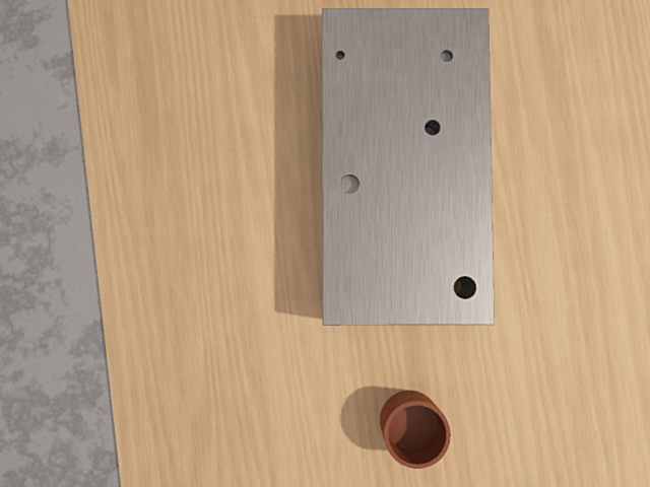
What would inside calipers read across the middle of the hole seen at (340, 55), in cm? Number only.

0.5

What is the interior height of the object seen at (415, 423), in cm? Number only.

1.8

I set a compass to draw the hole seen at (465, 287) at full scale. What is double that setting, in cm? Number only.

1.1

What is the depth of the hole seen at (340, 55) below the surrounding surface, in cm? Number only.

0.5

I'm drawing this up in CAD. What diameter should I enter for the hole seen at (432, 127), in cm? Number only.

0.8

